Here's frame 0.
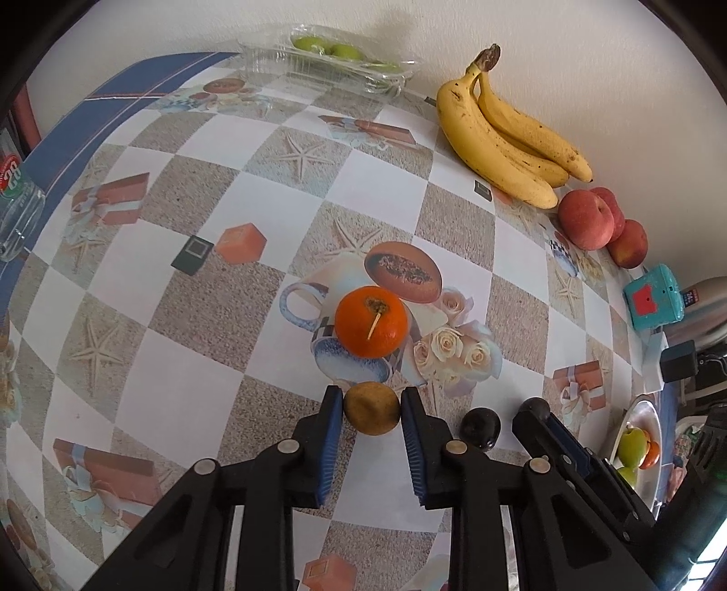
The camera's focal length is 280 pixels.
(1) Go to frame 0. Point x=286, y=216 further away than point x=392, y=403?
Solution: yep
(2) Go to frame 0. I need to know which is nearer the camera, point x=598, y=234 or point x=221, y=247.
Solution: point x=221, y=247
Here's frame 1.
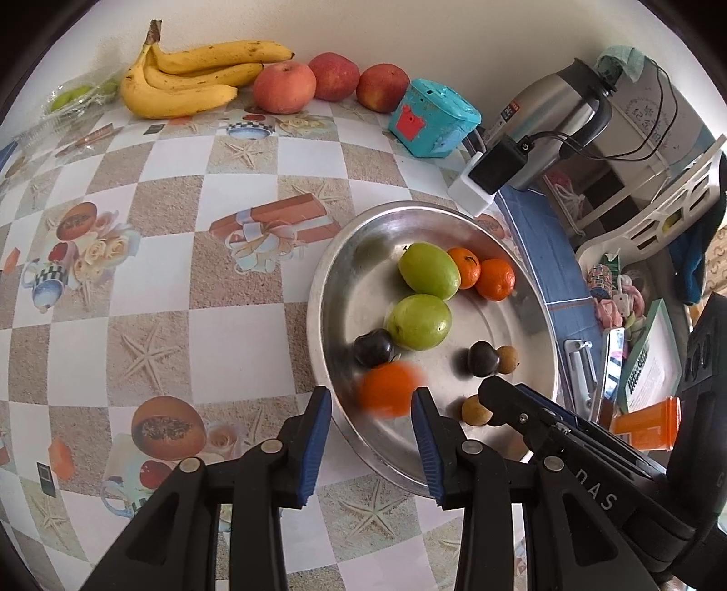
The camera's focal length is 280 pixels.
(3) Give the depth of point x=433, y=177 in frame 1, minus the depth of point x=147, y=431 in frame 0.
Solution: 19.0cm
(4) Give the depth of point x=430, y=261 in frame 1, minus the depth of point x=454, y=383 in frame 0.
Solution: 3.7cm
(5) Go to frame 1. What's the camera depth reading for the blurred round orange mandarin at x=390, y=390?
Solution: 16.3cm
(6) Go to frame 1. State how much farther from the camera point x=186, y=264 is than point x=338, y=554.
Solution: 2.7cm
